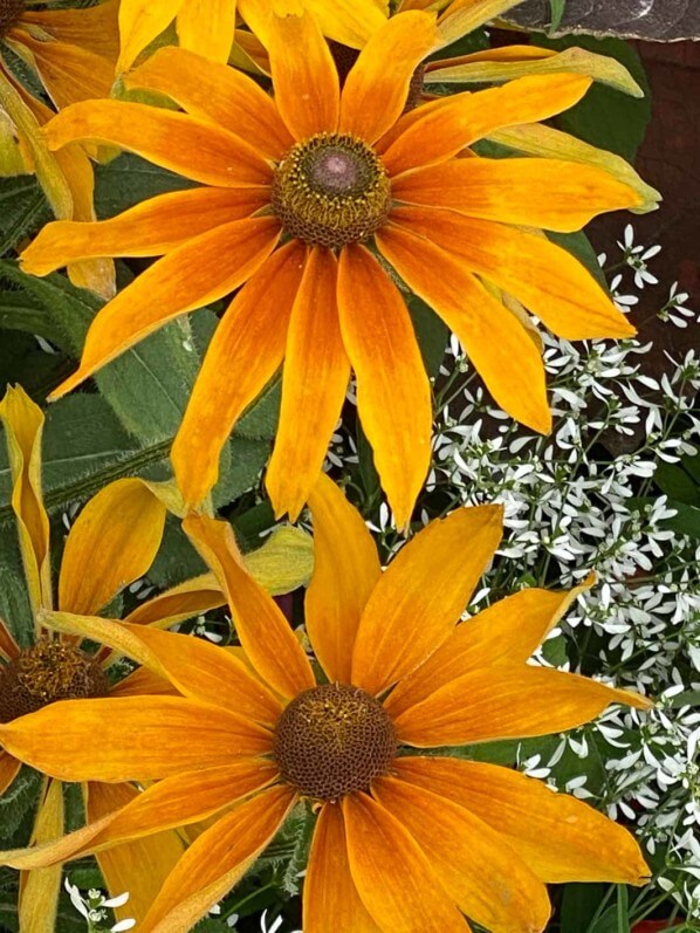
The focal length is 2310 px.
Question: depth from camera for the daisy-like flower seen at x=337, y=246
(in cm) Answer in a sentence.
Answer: Looking through the camera, the daisy-like flower seen at x=337, y=246 is about 42.3 centimeters away.

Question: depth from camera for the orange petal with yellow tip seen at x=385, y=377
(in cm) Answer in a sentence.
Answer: Looking through the camera, the orange petal with yellow tip seen at x=385, y=377 is about 40.1 centimeters away.

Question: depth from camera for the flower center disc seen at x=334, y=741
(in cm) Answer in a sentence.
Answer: Looking through the camera, the flower center disc seen at x=334, y=741 is about 40.7 centimeters away.

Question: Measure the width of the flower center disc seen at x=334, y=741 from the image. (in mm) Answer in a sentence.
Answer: Edge to edge, the flower center disc seen at x=334, y=741 spans 21 millimeters.

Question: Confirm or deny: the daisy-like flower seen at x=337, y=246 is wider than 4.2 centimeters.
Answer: yes

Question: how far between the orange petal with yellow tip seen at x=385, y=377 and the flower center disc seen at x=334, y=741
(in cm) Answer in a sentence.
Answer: A string stretched from the orange petal with yellow tip seen at x=385, y=377 to the flower center disc seen at x=334, y=741 would measure 6.5 centimeters.

